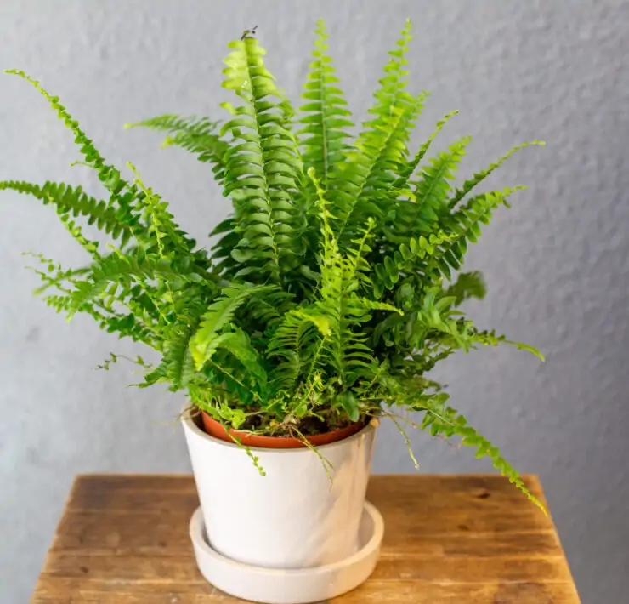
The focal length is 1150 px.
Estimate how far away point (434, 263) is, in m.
0.866
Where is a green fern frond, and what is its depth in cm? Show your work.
Position in the image: (260, 163)
Endpoints: (248, 37), (272, 279)
Size in the image = sqrt((272 - 248)^2 + (279 - 37)^2) = 243 px
True size: about 17.5 cm
Depth = focal length * true size / size in the image = 1150 * 17.5 / 243 = 82.8 cm
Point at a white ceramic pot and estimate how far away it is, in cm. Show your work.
Position in the image: (282, 498)
Endpoints: (199, 493), (364, 505)
Size in the image = sqrt((364 - 199)^2 + (505 - 493)^2) = 165 px
True size: about 12.7 cm
Depth = focal length * true size / size in the image = 1150 * 12.7 / 165 = 88.5 cm
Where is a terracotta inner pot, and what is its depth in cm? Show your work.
Position in the image: (276, 440)
Endpoints: (206, 433), (358, 431)
Size in the image = sqrt((358 - 206)^2 + (433 - 431)^2) = 152 px
True size: about 11.5 cm
Depth = focal length * true size / size in the image = 1150 * 11.5 / 152 = 87.0 cm
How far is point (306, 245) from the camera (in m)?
0.865
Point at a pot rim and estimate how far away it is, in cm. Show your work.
Position in the image: (267, 450)
Endpoints: (184, 428), (374, 430)
Size in the image = sqrt((374 - 184)^2 + (430 - 428)^2) = 190 px
True size: about 14.9 cm
Depth = focal length * true size / size in the image = 1150 * 14.9 / 190 = 90.2 cm
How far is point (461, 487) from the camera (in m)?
1.087
